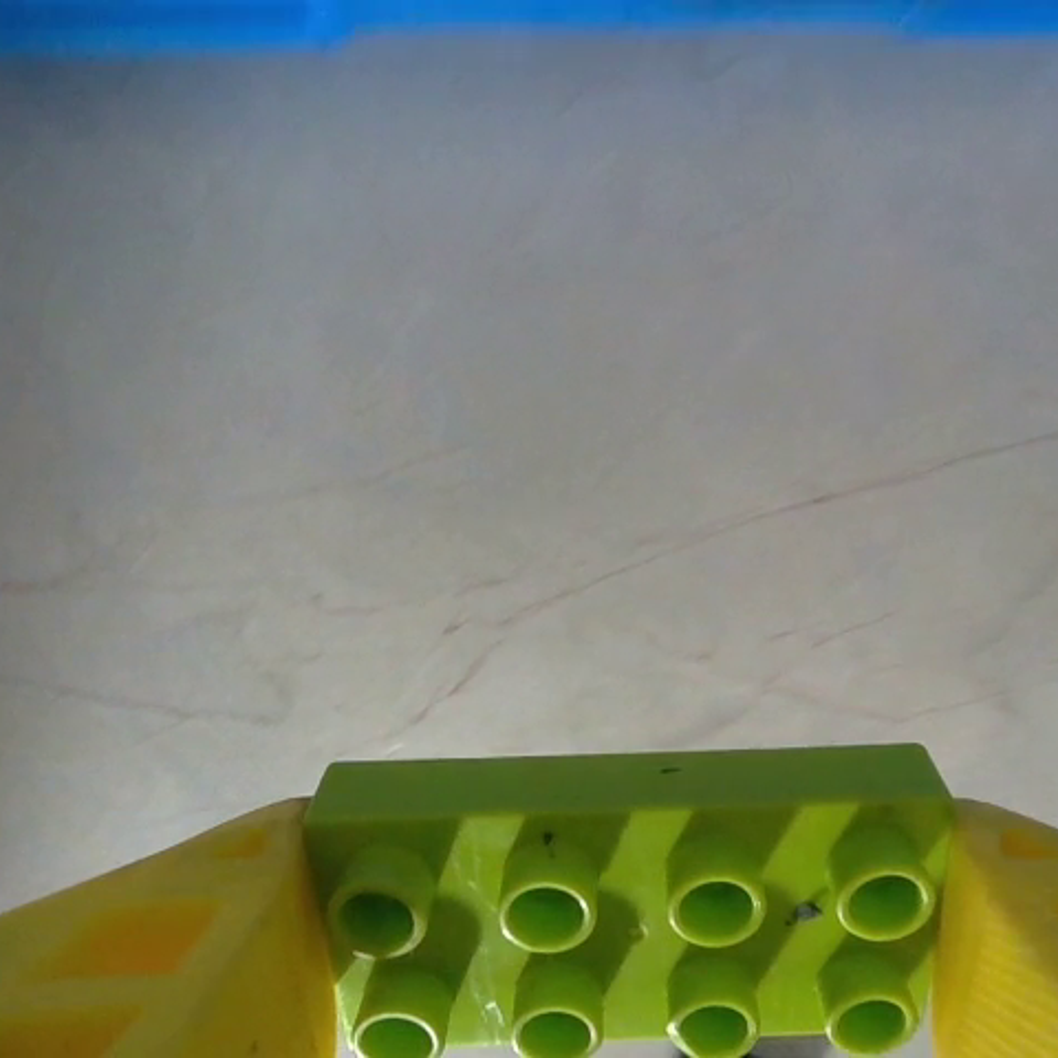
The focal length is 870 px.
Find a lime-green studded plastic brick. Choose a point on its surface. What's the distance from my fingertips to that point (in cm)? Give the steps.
Where the fingertips would meet: pixel (631, 859), depth ~ 9.3 cm
Lime-green studded plastic brick: pixel (627, 796), depth ~ 8.5 cm
Forward = object depth - fingertip depth = 8.5 - 9.3 = -0.8 cm
Right of the fingertips ~ -0.1 cm
Down from the fingertips ~ -0.9 cm
Distance = sqrt(forward**2 + right**2 + down**2) = sqrt((-0.8)**2 + (-0.1)**2 + (-0.9)**2) = 1.2 cm
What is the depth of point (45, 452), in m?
0.148
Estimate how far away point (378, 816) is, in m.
0.083
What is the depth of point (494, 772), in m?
0.088
